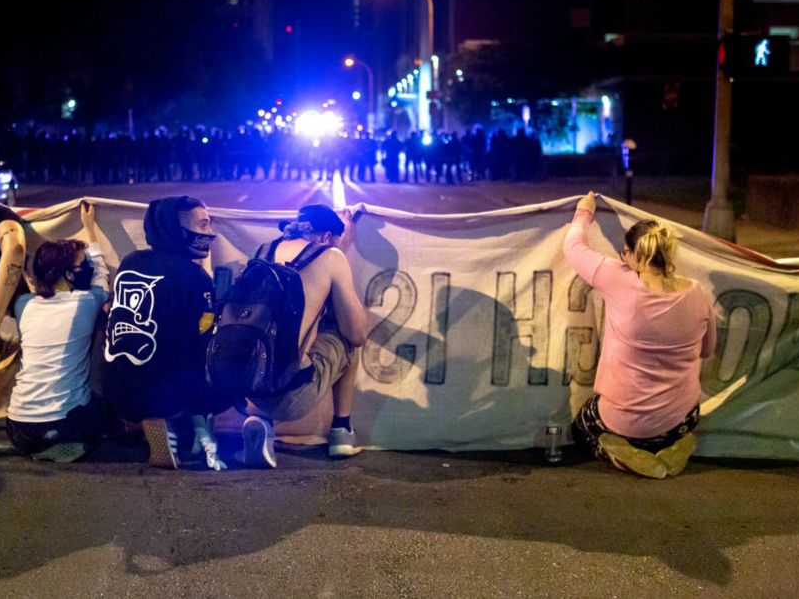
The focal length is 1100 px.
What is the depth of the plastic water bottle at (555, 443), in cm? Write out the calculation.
Endpoints: (554, 421), (554, 464)
Physical size ≈ 22.7 cm
Size in the image = 464 − 421 = 43 px
Distance from the camera = focal length × physical size / size in the image = 1100 × 22.7 / 43 = 580.7 cm
